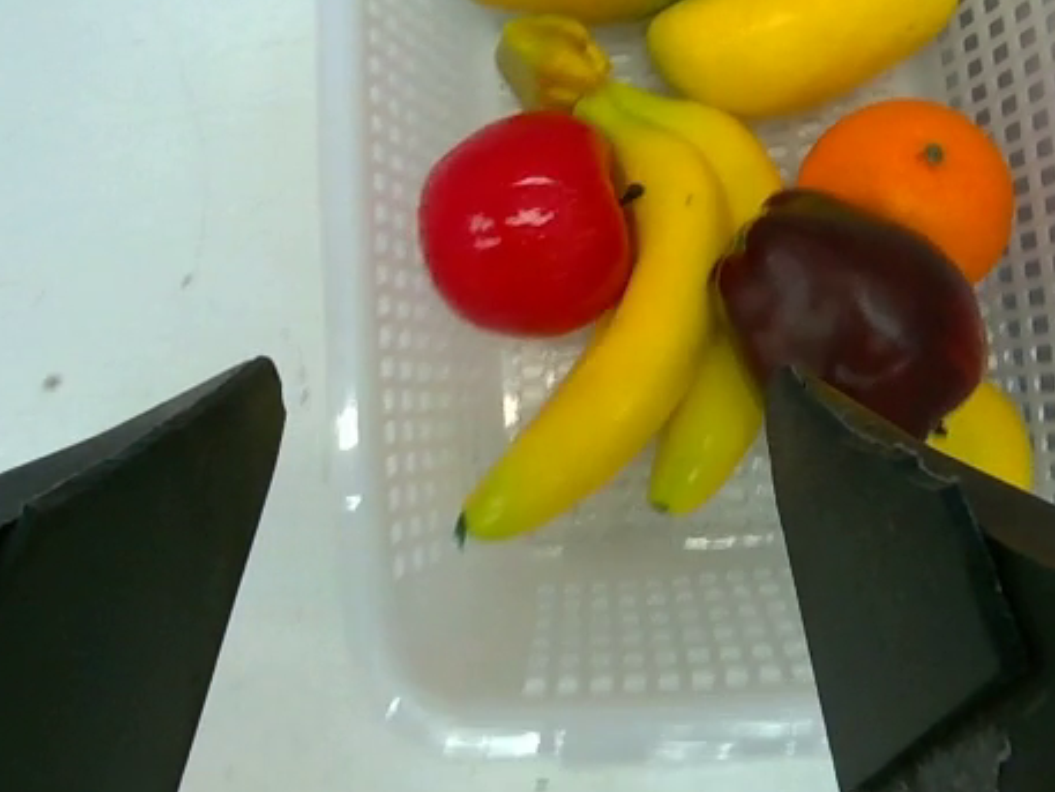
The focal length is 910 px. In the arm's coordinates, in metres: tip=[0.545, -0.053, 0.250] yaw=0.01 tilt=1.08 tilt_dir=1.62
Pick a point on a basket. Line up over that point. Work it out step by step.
Basket: pixel (347, 294)
Spot straight below the gripper: (570, 423)
Offset right in the picture: about -0.070 m
Offset up in the picture: about 0.039 m
Picture right, in the arm's axes = (cos(yaw), sin(yaw)) = (cos(0.01), sin(0.01)) = (1.000, 0.010)
Picture up, in the arm's axes = (-sin(yaw), cos(yaw)) = (-0.010, 1.000)
Move = offset right * picture right + offset up * picture up = -0.070 * (1.000, 0.010) + 0.039 * (-0.010, 1.000) = (-0.070, 0.038) m
Goal = tip + move = (0.545, -0.053) + (-0.070, 0.038) = (0.475, -0.015) m
Distance to move = sqrt((-0.070)^2 + 0.038^2) = 0.080 m
Lined up before moving (within 0.02 m)? 0.080 >= 0.02, so no
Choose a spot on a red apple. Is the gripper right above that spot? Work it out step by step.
Red apple: pixel (525, 222)
Spot straight below the gripper: (570, 423)
Offset right in the picture: about -0.015 m
Offset up in the picture: about 0.065 m
Picture right, in the arm's axes = (cos(yaw), sin(yaw)) = (cos(0.01), sin(0.01)) = (1.000, 0.010)
Picture up, in the arm's axes = (-sin(yaw), cos(yaw)) = (-0.010, 1.000)
Move = offset right * picture right + offset up * picture up = -0.015 * (1.000, 0.010) + 0.065 * (-0.010, 1.000) = (-0.016, 0.065) m
Goal = tip + move = (0.545, -0.053) + (-0.016, 0.065) = (0.529, 0.012) m
Distance to move = sqrt((-0.016)^2 + 0.065^2) = 0.067 m
Lined up (within 0.02 m)? 0.067 >= 0.02, so no
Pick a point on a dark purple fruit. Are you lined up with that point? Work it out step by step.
Dark purple fruit: pixel (853, 308)
Spot straight below the gripper: (570, 423)
Offset right in the picture: about 0.081 m
Offset up in the picture: about 0.031 m
Picture right, in the arm's axes = (cos(yaw), sin(yaw)) = (cos(0.01), sin(0.01)) = (1.000, 0.010)
Picture up, in the arm's axes = (-sin(yaw), cos(yaw)) = (-0.010, 1.000)
Move = offset right * picture right + offset up * picture up = 0.081 * (1.000, 0.010) + 0.031 * (-0.010, 1.000) = (0.081, 0.032) m
Goal = tip + move = (0.545, -0.053) + (0.081, 0.032) = (0.626, -0.021) m
Distance to move = sqrt(0.081^2 + 0.032^2) = 0.087 m
Lined up (within 0.02 m)? 0.087 >= 0.02, so no
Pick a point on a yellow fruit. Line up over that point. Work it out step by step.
Yellow fruit: pixel (802, 15)
Spot straight below the gripper: (570, 423)
Offset right in the picture: about 0.085 m
Offset up in the picture: about 0.153 m
Picture right, in the arm's axes = (cos(yaw), sin(yaw)) = (cos(0.01), sin(0.01)) = (1.000, 0.010)
Picture up, in the arm's axes = (-sin(yaw), cos(yaw)) = (-0.010, 1.000)
Move = offset right * picture right + offset up * picture up = 0.085 * (1.000, 0.010) + 0.153 * (-0.010, 1.000) = (0.083, 0.154) m
Goal = tip + move = (0.545, -0.053) + (0.083, 0.154) = (0.628, 0.101) m
Distance to move = sqrt(0.083^2 + 0.154^2) = 0.175 m
Lined up before moving (within 0.02 m)? 0.175 >= 0.02, so no
